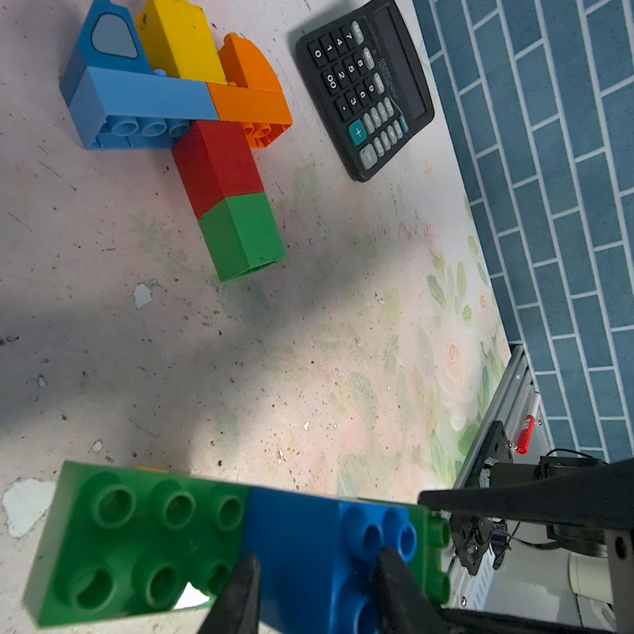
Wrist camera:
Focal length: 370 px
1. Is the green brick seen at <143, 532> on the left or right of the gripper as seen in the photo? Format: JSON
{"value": "left"}
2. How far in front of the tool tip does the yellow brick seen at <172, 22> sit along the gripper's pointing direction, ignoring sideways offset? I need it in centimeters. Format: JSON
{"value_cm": 17.9}
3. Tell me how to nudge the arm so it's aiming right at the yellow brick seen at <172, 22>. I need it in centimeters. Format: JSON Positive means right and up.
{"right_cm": -7.4, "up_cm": 14.0}
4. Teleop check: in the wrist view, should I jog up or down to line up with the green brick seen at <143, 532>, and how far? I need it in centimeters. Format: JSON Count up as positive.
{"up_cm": 0.8}
